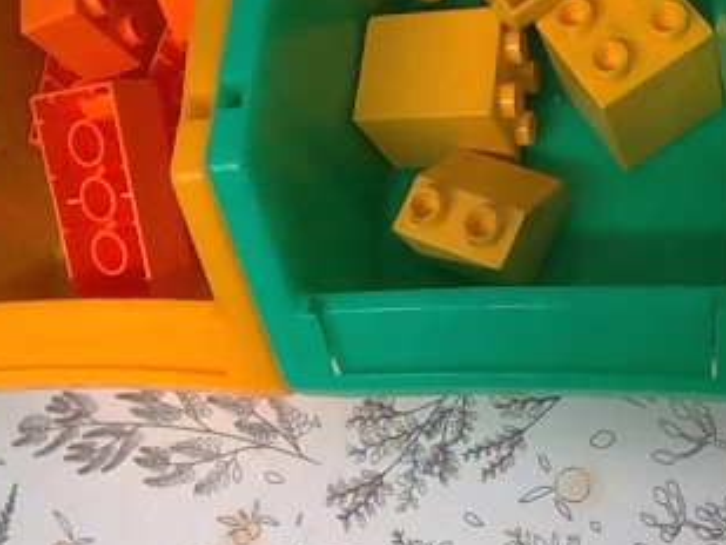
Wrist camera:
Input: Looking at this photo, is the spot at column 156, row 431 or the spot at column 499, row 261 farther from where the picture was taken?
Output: The spot at column 156, row 431.
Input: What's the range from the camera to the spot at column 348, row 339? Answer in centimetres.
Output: 22.1 centimetres.
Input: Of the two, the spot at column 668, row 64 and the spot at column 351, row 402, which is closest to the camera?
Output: The spot at column 668, row 64.
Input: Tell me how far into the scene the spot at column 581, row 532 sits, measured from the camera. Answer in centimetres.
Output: 22.4 centimetres.
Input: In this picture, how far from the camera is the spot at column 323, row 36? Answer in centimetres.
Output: 23.5 centimetres.
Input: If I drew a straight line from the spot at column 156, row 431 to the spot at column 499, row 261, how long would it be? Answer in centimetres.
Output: 12.8 centimetres.
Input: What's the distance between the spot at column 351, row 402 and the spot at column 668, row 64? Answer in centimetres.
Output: 12.6 centimetres.
